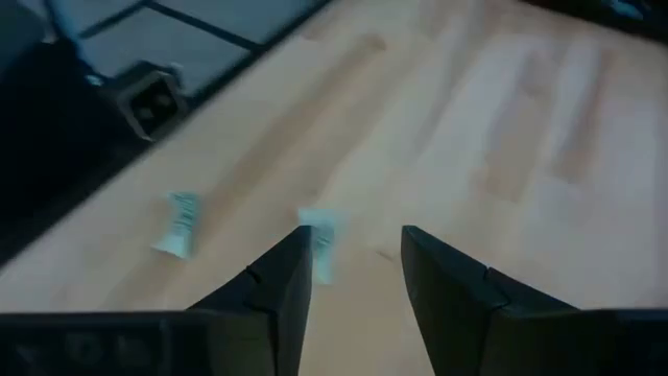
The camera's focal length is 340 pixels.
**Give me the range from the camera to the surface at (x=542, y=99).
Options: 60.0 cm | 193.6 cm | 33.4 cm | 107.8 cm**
33.4 cm

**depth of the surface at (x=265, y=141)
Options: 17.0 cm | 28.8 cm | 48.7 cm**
28.8 cm

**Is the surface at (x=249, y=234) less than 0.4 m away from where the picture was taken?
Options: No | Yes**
Yes

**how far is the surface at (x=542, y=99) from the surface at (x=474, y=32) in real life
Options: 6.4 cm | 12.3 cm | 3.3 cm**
12.3 cm

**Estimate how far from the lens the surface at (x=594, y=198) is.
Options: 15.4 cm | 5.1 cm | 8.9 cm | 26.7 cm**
26.7 cm

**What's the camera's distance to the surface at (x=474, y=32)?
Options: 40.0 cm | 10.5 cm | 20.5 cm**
40.0 cm

